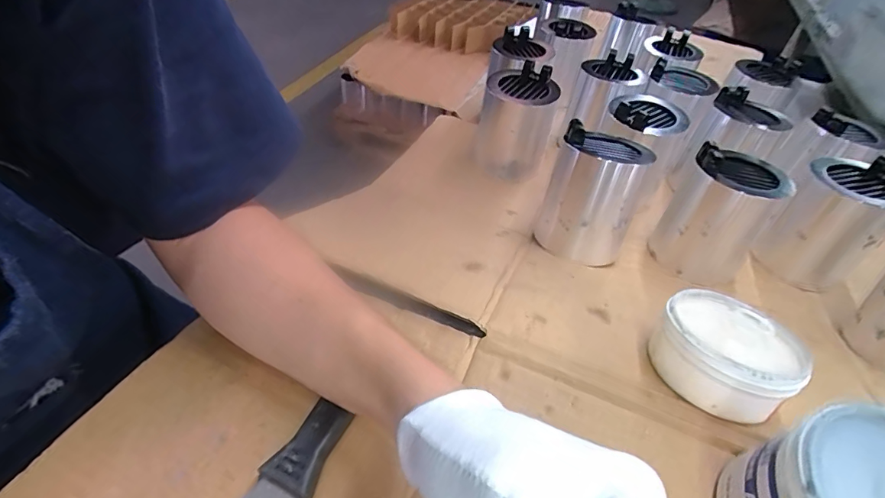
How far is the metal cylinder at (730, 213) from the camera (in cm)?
43.1
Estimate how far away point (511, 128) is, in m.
0.501
